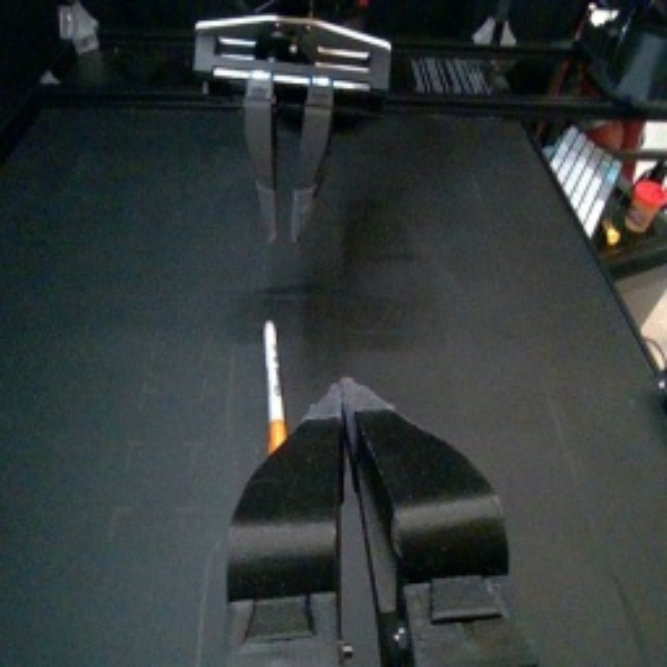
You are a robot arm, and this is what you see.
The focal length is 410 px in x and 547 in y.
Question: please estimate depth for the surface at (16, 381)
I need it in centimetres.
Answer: Its depth is about 36.6 cm.

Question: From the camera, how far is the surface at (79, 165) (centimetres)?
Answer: Estimated at 52.9 cm.

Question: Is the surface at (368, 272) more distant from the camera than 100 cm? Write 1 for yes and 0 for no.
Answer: 0

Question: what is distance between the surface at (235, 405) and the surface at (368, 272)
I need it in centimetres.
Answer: I'd say 18.7 cm.

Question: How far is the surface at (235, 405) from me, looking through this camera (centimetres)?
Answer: 36.3 cm, roughly.

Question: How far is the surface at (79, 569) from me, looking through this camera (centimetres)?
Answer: Somewhere near 29.0 cm.

